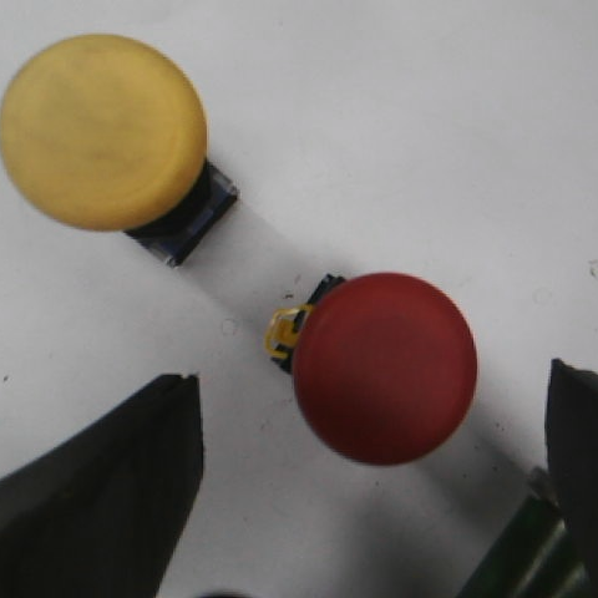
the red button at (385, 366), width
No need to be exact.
0.04 metres
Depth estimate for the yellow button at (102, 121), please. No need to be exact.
0.12 metres
